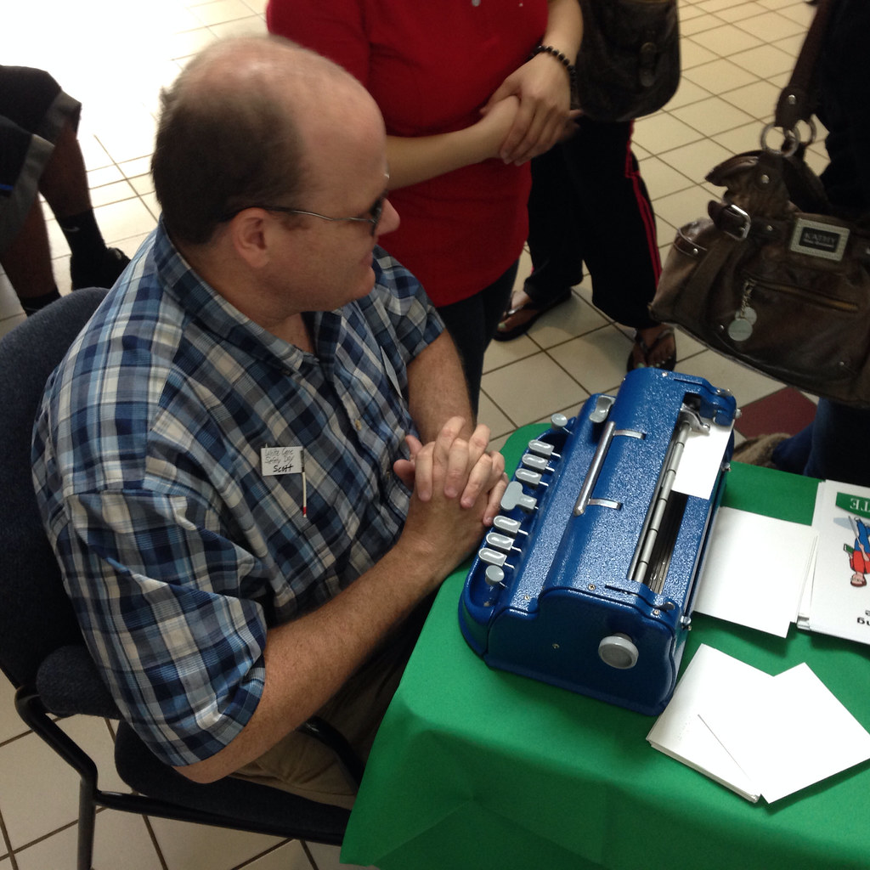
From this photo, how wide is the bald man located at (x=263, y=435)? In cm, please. 43.7 centimetres.
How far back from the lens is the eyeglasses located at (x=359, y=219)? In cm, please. 118.2 centimetres.
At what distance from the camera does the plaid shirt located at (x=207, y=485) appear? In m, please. 1.142 metres.
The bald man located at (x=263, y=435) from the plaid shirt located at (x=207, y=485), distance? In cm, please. 9.0 centimetres.
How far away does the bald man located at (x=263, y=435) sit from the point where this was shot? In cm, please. 120.5 centimetres.
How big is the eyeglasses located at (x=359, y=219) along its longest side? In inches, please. 6.1 inches.
